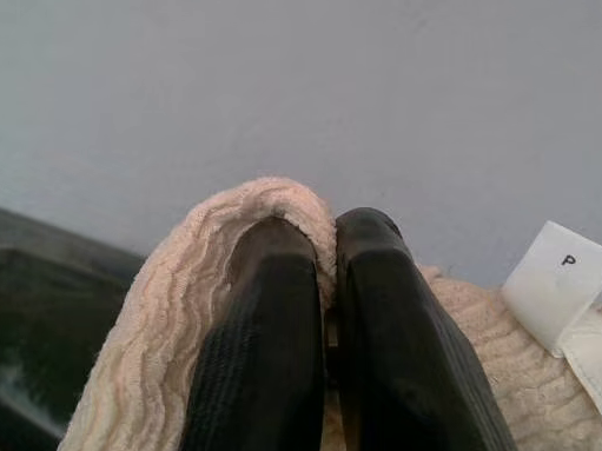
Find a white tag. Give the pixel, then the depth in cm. (563, 279), 9.4 centimeters
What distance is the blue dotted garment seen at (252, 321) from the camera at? I can't see the blue dotted garment here.
